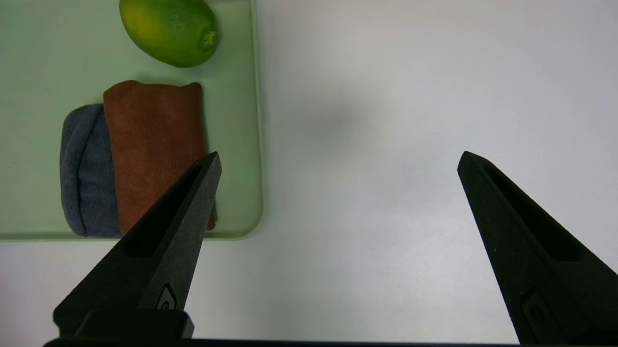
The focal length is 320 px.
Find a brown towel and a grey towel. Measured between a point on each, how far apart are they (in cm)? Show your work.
Brown towel: pixel (153, 111), depth: about 26.4 cm
Grey towel: pixel (87, 169), depth: about 28.9 cm
Offset across the image: about 8.9 cm
Depth offset = 28.9 - 26.4 = 2.5 cm
Straight-line distance = sqrt(offset across the image^2 + depth offset^2) = sqrt(8.9^2 + 2.5^2) = 9.2 cm
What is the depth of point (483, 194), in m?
0.11
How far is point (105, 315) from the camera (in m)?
0.06
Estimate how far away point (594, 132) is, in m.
0.27
